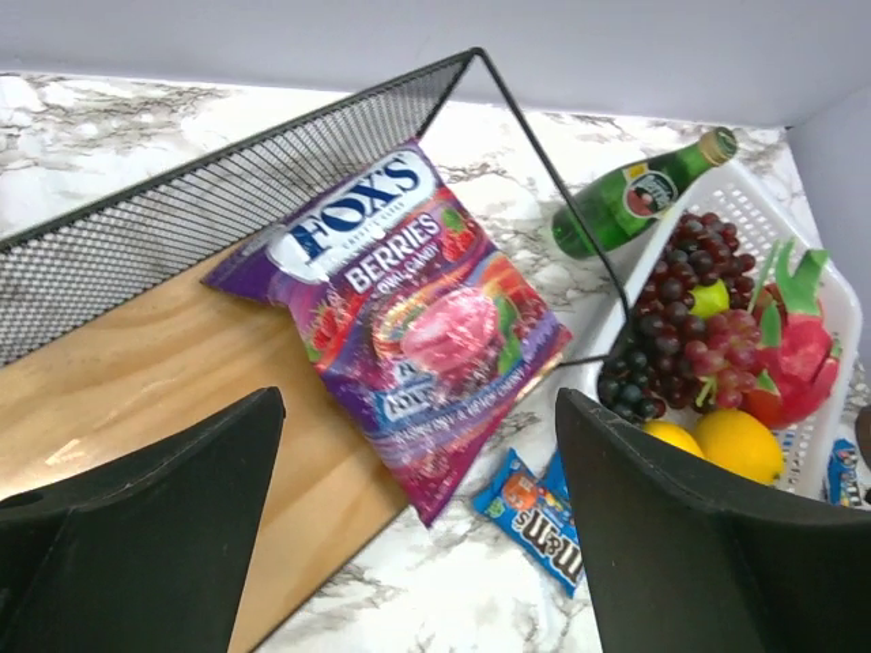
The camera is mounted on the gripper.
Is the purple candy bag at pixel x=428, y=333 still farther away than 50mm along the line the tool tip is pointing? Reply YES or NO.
YES
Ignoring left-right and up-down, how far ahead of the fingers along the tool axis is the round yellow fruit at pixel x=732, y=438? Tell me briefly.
158mm from the fingertips.
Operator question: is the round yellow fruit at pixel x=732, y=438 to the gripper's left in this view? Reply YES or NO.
NO
